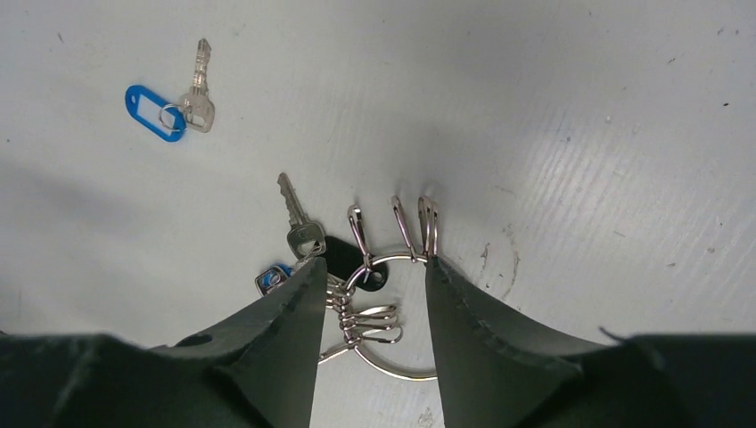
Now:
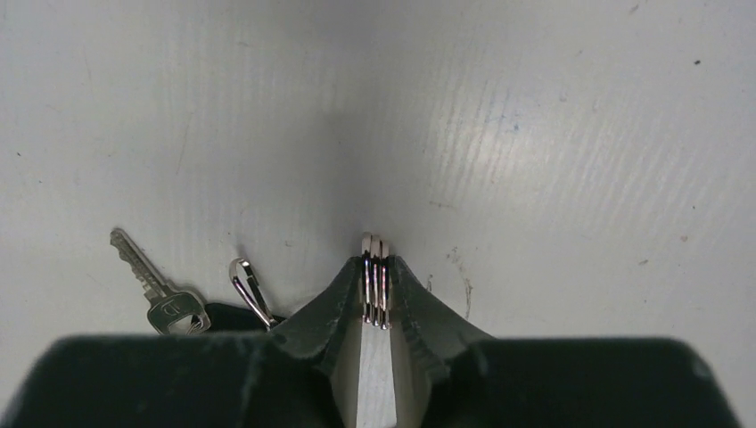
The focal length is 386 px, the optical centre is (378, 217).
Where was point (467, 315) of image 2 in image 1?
[514, 283]
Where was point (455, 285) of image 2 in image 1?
[506, 255]
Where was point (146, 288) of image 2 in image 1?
[291, 216]
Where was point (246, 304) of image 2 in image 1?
[354, 240]
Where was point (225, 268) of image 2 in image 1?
[344, 211]
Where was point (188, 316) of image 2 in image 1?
[312, 241]
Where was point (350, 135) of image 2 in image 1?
[446, 130]
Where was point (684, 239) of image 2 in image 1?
[711, 251]
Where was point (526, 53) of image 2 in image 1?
[582, 85]
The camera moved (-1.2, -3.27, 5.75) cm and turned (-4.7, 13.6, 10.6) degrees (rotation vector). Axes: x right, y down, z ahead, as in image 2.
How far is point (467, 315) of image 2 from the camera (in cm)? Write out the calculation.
Same point in image 1: (514, 283)
Lens distortion: small
Without the rotation = (514, 283) rotated by (4.7, -13.6, -10.6) degrees = (423, 232)
Shift in y = 232 - 315 = -83 px
Pixels from centre = 232 - 217 = 15 px
Depth = (focal length · move down - pixels from centre · move ahead) / shift = (386 · (-3.27) - 15 · 5.75) / (-83) = (-1262.22 - 86.25) / (-83) = -1348.47 / (-83) = 16.2 cm
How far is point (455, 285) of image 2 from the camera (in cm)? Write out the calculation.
Same point in image 1: (506, 255)
Lens distortion: small
Without the rotation = (506, 255) rotated by (4.7, -13.6, -10.6) degrees = (412, 207)
Shift in y = 207 - 285 = -78 px
Pixels from centre = 207 - 217 = -10 px
Depth = (focal length · move down - pixels from centre · move ahead) / shift = (386 · (-3.27) - (-10) · 5.75) / (-78) = (-1262.22 - (-57.5)) / (-78) = -1204.72 / (-78) = 15.4 cm
